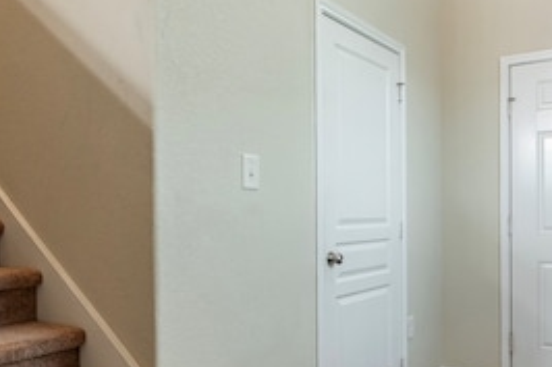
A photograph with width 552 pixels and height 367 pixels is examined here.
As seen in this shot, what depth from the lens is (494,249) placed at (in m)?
3.40

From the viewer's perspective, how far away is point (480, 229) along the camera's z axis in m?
3.48

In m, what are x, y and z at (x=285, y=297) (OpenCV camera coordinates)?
(0.05, 0.48, 2.39)

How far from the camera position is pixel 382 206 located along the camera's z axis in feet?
10.1

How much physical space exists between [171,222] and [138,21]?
0.65 meters

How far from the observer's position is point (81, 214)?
212 cm

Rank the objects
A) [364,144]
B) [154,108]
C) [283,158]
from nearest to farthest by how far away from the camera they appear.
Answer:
[154,108] → [283,158] → [364,144]

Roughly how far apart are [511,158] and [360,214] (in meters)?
1.16

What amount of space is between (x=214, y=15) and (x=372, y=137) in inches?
46.7

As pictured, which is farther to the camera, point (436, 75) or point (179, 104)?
point (436, 75)

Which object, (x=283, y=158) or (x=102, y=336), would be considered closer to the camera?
(x=102, y=336)

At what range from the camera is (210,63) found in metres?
2.13

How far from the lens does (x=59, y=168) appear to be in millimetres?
2213

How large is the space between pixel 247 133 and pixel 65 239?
2.47 ft

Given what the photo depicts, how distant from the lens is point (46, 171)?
226 cm

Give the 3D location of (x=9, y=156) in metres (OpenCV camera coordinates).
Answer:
(-0.99, -0.09, 2.41)

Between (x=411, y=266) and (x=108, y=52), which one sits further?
(x=411, y=266)

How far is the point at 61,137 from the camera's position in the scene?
7.24 feet

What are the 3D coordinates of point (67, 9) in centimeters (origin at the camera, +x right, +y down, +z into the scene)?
(-70, -60, 220)

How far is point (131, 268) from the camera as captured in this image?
6.41ft

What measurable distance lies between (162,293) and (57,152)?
0.69m

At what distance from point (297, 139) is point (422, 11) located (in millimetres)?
1580

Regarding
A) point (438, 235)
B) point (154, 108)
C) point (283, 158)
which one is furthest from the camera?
point (438, 235)
